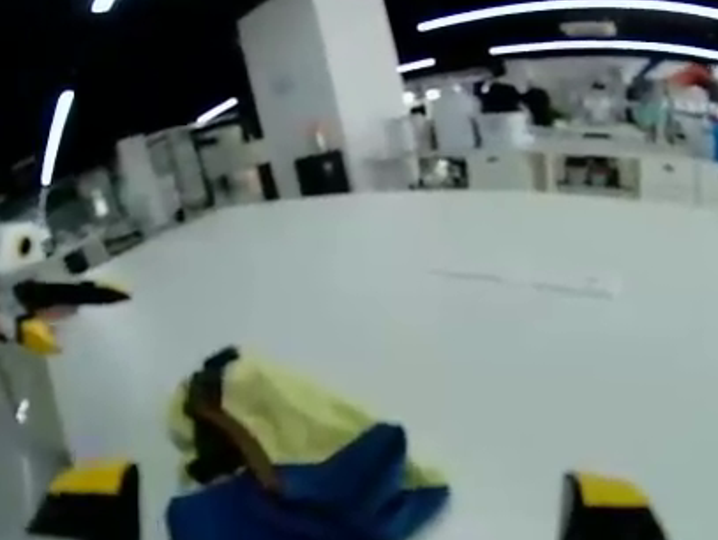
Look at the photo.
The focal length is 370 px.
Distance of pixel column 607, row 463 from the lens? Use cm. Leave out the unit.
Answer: 21
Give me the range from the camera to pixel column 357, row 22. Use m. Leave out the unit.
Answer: 2.80
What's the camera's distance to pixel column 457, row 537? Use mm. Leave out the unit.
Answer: 191
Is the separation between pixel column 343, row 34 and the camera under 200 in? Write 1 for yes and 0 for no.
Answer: 1
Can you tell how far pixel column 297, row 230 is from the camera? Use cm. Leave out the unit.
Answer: 107
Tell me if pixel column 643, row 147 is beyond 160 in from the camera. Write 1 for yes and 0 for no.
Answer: 0
